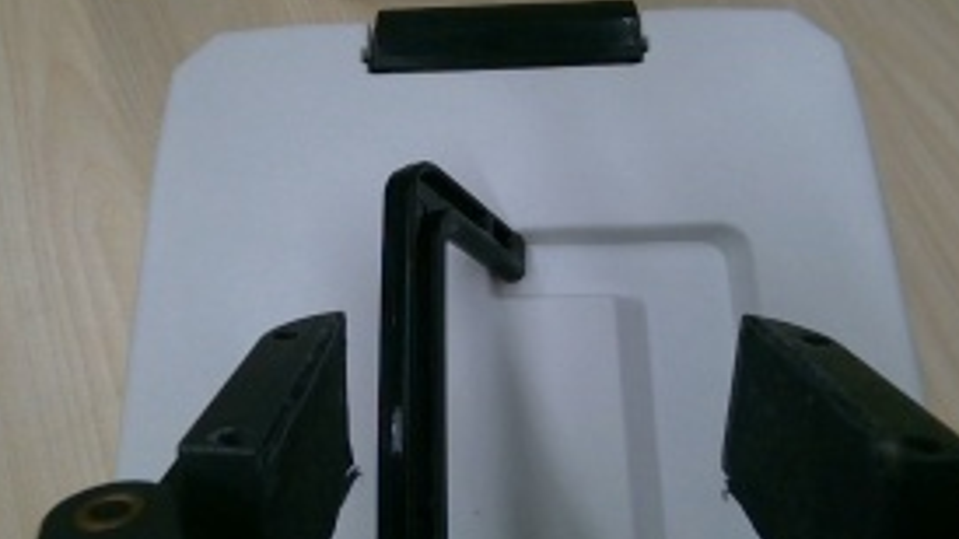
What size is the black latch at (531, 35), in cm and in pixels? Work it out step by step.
True size ≈ 6.8 cm
Edges: (368, 42), (641, 31)
Size in the image = √((641 - 368)² + (42 - 31)²) = 273 px
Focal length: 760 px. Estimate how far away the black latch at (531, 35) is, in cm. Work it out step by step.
Depth = focal length · true size / size in the image = 760 · 6.8 / 273 = 18.9 cm
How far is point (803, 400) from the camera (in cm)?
8.4
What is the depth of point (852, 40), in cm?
22.3
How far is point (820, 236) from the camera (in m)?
0.174
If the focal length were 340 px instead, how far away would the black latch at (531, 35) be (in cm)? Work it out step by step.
Depth = focal length · true size / size in the image = 340 · 6.8 / 273 = 8.5 cm
